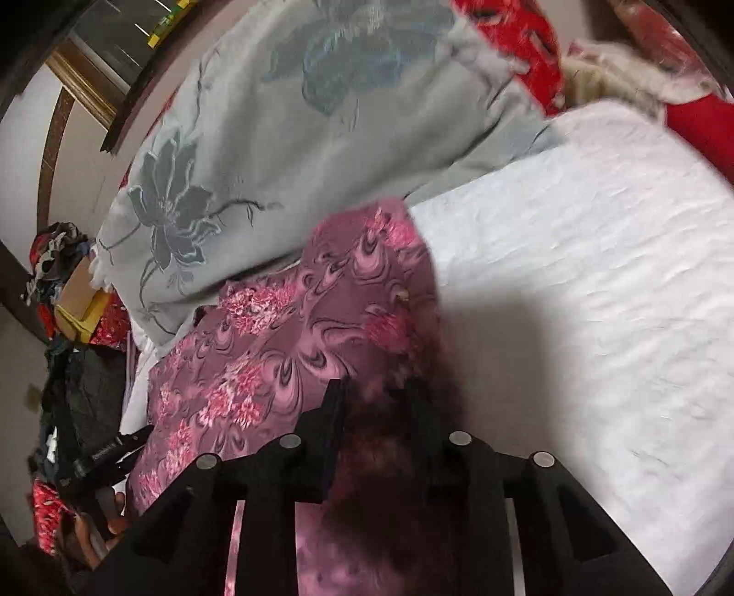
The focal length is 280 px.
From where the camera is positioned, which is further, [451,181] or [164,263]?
[164,263]

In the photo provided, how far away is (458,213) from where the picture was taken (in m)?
0.175

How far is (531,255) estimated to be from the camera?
0.127 m

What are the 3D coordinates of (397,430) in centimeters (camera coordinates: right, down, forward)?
(0.9, 4.3, 9.8)

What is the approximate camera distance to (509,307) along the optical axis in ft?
0.398

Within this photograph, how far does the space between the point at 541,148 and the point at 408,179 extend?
0.367 ft

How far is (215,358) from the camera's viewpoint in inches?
8.24

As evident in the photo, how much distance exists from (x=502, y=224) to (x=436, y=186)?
75 millimetres

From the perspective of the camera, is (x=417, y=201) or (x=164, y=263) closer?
(x=417, y=201)

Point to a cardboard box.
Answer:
[74,284]

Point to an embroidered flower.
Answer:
[341,70]

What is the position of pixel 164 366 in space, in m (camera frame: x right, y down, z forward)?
(-0.245, 0.063, 0.263)

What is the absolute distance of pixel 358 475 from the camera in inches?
3.56

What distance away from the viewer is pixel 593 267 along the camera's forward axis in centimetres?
10.2

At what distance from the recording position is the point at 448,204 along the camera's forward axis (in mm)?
186

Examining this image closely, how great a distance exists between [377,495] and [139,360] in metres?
0.782

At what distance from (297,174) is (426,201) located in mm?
106

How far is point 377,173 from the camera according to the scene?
202 mm

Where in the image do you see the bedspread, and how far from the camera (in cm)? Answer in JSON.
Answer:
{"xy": [596, 284], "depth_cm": 9.8}

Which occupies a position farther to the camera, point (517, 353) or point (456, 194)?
point (456, 194)
